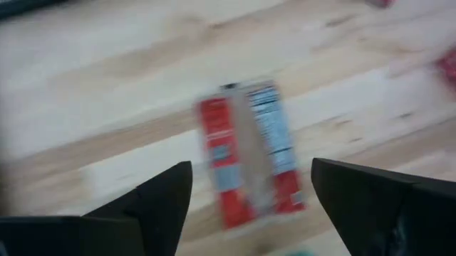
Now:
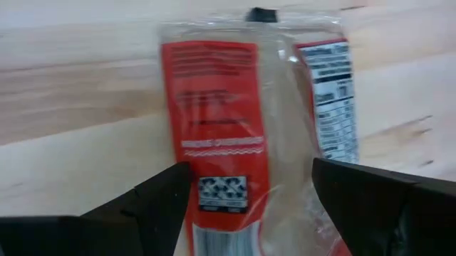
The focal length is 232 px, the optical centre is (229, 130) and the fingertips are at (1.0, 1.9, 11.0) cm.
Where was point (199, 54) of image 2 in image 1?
[205, 105]
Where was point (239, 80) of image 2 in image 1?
[220, 111]
